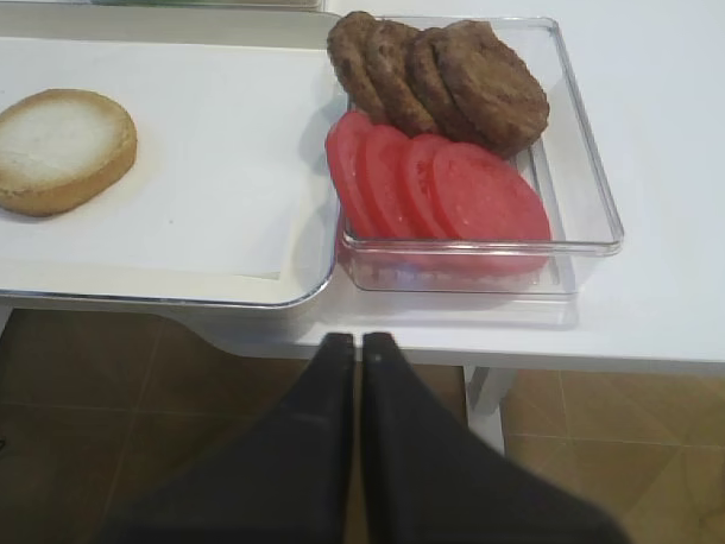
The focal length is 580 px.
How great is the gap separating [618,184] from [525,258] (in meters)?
0.12

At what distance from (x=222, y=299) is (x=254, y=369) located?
0.92 meters

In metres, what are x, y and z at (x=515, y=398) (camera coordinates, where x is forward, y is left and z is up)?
(1.109, -0.289, -0.239)

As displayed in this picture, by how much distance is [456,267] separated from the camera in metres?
0.29

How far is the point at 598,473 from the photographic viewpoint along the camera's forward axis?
1.03 m

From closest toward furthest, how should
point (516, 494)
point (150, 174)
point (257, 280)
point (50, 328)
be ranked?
point (516, 494)
point (257, 280)
point (150, 174)
point (50, 328)

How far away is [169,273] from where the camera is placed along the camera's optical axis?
12.52 inches

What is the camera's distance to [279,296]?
308mm

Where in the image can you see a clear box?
[584, 157]

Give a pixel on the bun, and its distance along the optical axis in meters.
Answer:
(55, 149), 0.346 meters

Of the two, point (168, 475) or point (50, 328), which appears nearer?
point (168, 475)

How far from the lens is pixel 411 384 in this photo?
0.308 ft

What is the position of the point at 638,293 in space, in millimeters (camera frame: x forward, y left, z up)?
(317, -149, -12)

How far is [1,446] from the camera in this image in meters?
1.08

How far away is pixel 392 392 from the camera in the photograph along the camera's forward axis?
0.09 m

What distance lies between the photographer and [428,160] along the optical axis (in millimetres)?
306

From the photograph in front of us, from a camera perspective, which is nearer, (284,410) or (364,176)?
(284,410)

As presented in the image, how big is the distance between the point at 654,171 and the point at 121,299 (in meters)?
0.32

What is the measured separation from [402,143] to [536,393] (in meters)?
0.91
